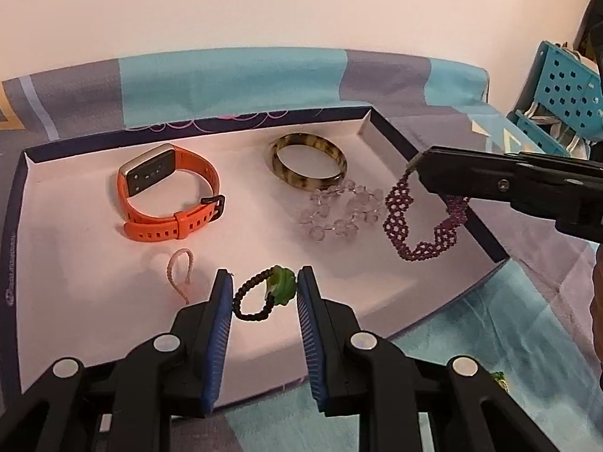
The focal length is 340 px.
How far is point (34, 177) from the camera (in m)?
0.20
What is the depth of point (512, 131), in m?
0.41
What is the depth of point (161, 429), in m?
0.05
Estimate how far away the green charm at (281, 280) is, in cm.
12.5
